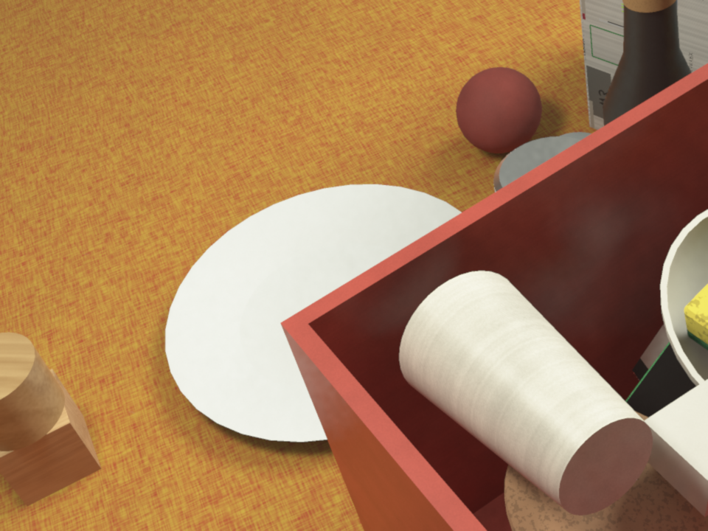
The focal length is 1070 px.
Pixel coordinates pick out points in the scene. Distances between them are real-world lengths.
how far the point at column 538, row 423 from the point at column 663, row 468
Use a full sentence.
A string stretched from the point at column 538, row 423 to the point at column 663, row 468 would measure 7.6cm.
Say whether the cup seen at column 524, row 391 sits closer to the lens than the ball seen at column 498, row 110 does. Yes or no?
Yes.
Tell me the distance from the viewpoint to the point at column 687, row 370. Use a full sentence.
The point at column 687, row 370 is at a depth of 47.6cm.
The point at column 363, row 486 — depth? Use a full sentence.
Relative to the camera, the point at column 363, row 486 sits at a depth of 51.6cm.
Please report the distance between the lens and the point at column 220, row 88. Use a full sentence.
From the viewpoint of this photo, the point at column 220, row 88 is 102.0cm away.
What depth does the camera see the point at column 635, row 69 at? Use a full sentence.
The point at column 635, row 69 is at a depth of 62.1cm.
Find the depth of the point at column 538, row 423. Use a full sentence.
The scene depth at the point at column 538, row 423 is 41.6cm.
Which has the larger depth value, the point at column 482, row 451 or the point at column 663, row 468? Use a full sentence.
Between the point at column 482, row 451 and the point at column 663, row 468, the greater distance from the camera belongs to the point at column 482, row 451.
